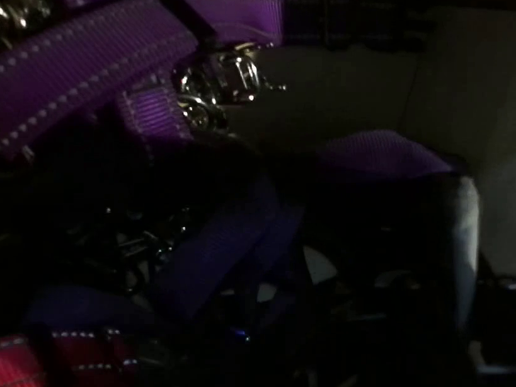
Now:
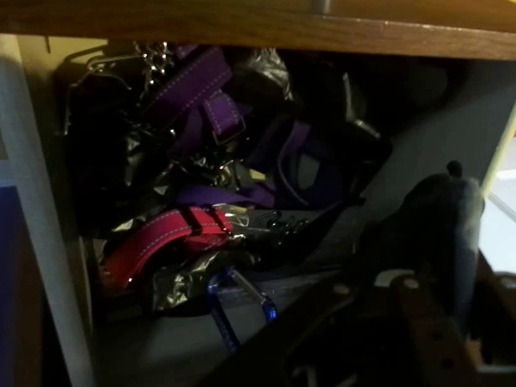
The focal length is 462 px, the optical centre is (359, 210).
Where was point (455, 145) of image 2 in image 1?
out of view
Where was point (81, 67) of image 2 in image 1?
out of view
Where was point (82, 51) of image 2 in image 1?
out of view
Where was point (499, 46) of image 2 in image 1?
out of view
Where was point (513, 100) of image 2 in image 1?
out of view
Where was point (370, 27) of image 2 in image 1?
out of view
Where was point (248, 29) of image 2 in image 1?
out of view
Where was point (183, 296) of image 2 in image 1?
out of view
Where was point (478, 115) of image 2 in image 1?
out of view
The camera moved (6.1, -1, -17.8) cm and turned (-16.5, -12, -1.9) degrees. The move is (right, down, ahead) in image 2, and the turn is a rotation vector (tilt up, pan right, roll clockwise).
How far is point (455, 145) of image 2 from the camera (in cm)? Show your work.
Same point in image 1: out of view, so can't triangulate
Depth ~ 37.6 cm
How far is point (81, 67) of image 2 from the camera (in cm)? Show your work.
Same point in image 1: out of view, so can't triangulate
Depth ~ 32.7 cm
